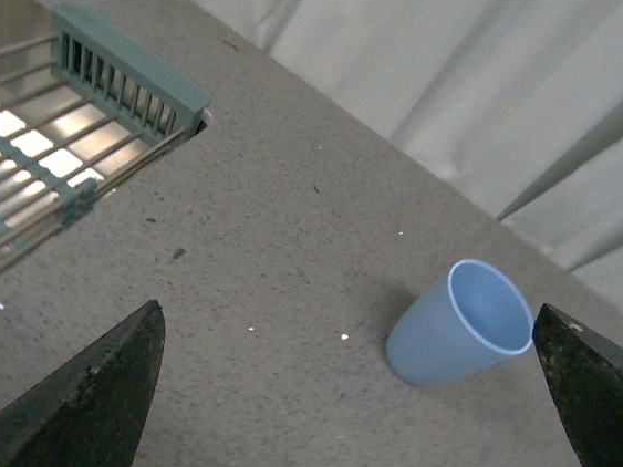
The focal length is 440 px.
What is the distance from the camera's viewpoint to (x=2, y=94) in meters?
0.438

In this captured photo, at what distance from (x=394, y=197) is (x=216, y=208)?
0.235 metres

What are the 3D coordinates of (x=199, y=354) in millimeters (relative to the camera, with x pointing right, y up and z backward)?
(-81, -88, -317)

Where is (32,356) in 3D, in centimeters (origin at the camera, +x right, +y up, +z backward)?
(-17.3, -7.6, -26.8)

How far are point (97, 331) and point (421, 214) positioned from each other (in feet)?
1.276

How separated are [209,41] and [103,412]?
22.93 inches

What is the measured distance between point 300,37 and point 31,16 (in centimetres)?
31.8

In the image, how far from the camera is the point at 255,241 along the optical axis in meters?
0.403

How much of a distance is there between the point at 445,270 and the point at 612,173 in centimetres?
23.2

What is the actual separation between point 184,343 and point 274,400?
0.078m

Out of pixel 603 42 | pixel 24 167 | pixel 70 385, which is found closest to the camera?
pixel 70 385

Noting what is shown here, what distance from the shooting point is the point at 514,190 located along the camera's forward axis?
59.0 cm

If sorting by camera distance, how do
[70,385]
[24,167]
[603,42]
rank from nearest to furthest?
[70,385] < [24,167] < [603,42]

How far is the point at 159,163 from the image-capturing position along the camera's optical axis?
40.9cm

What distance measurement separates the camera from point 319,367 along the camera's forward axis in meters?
0.355

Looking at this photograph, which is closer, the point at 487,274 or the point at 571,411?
the point at 571,411

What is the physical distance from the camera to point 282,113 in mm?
547

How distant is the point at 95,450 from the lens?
2.89 inches

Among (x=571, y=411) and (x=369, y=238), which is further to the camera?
(x=369, y=238)

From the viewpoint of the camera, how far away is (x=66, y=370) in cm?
7.4

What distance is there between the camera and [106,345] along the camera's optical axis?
0.264 feet

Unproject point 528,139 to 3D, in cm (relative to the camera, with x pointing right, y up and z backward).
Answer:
(26.6, 11.5, -54.4)

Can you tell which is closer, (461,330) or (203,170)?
(461,330)
